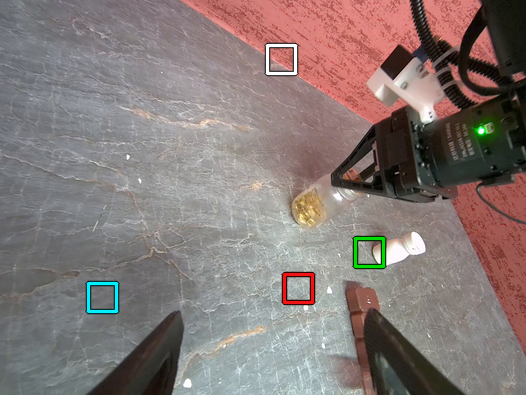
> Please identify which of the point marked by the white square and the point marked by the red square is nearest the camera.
The point marked by the red square.
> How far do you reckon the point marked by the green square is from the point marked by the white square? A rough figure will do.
46cm.
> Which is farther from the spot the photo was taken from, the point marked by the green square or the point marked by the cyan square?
The point marked by the green square.
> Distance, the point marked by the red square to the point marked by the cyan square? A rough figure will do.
20cm.
